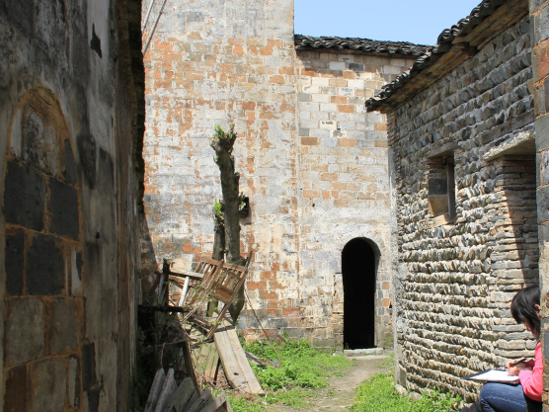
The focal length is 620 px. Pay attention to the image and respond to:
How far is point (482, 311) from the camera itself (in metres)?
6.05

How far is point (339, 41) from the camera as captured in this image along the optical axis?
1324 centimetres

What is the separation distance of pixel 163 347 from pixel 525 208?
3.78 metres

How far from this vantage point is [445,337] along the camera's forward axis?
6.86m

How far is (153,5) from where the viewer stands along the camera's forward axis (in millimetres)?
13250

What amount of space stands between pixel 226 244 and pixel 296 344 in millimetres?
2855

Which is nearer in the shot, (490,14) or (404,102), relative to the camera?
(490,14)

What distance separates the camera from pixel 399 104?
8.24 meters

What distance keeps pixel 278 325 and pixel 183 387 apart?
8029mm

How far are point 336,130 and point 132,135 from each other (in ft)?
25.0

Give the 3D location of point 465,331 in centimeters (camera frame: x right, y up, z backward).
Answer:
(203, -133, -640)

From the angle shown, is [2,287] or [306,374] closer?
[2,287]

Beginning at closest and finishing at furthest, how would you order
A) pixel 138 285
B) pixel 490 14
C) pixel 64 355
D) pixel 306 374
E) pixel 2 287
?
pixel 2 287 → pixel 64 355 → pixel 490 14 → pixel 138 285 → pixel 306 374

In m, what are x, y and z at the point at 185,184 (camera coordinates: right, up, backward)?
(-1.78, 0.42, -12.87)

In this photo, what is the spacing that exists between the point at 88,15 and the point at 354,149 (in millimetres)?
10922

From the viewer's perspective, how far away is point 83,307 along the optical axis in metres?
2.49

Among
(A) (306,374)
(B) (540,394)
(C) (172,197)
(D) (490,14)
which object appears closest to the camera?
(B) (540,394)

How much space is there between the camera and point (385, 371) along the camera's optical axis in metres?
10.2

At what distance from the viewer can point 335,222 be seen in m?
13.0

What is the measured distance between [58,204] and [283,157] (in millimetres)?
10948

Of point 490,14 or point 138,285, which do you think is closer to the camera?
point 490,14

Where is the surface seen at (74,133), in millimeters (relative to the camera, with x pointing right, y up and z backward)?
(-742, 265, -2434)

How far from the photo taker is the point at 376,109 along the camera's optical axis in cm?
860
